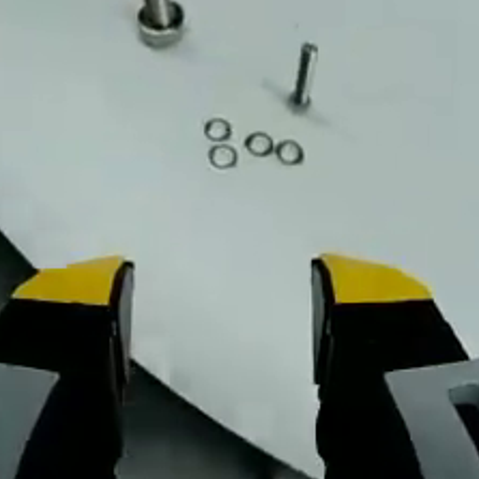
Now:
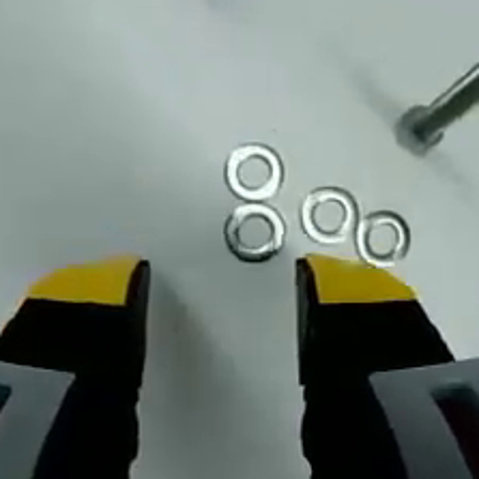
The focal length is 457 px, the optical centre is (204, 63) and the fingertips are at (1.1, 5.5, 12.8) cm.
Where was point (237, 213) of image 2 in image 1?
[212, 149]
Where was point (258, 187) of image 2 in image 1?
[221, 136]
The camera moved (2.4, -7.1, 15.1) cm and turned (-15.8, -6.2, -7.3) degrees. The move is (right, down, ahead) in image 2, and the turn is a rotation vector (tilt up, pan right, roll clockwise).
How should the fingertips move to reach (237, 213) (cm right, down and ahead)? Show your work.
Match in image 1: (212, 149)
Lens distortion: small
Corrected for the turn = (212, 149) rotated by (15.8, 6.2, 7.3) degrees = (259, 26)
Parallax in y = 26 - 213 = -187 px
Pixels from centre = 26 - 63 = -37 px
Depth = (focal length · move down - pixels from centre · move ahead) / parallax = (457 · (-7.1) - (-37) · 15.1) / (-187) = (-3244.7 - (-558.7)) / (-187) = -2686 / (-187) = 14.4 cm
Right of the camera ≈ 1.1 cm
Down from the camera ≈ 4.9 cm
Offset = (right, down, depth) - fingertips = (1.1, 4.9, 14.4) - (1.1, 5.5, 12.8) = (0.0, -0.6, 1.6) cm
Between the fingers? no
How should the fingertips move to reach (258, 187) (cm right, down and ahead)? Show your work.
Match in image 1: (221, 136)
Lens distortion: small
Corrected for the turn = (221, 136) rotated by (15.8, 6.2, 7.3) degrees = (269, 14)
Parallax in y = 14 - 187 = -173 px
Pixels from centre = 14 - 63 = -49 px
Depth = (focal length · move down - pixels from centre · move ahead) / parallax = (457 · (-7.1) - (-49) · 15.1) / (-173) = (-3244.7 - (-739.9)) / (-173) = -2504.8 / (-173) = 14.5 cm
Right of the camera ≈ 1.8 cm
Down from the camera ≈ 4.1 cm
Offset = (right, down, depth) - fingertips = (1.8, 4.1, 14.5) - (1.1, 5.5, 12.8) = (0.7, -1.4, 1.7) cm
Between the fingers? no
